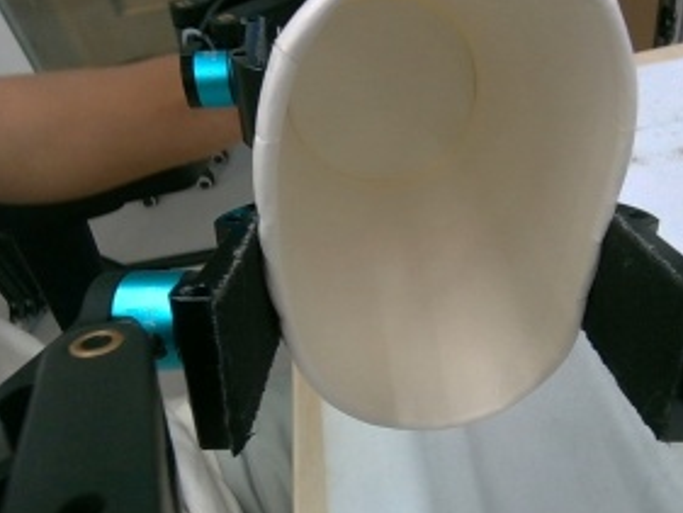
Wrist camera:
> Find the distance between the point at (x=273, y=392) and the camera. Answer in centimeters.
Approximately 37.8 cm.
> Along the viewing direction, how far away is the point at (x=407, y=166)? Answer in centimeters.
15.6 cm or so.
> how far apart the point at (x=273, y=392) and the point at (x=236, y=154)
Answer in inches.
75.3 in or so.
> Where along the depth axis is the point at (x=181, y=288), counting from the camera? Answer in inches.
About 3.0 in.
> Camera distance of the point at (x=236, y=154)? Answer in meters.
Depth: 2.185 m.
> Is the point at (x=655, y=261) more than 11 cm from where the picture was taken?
No
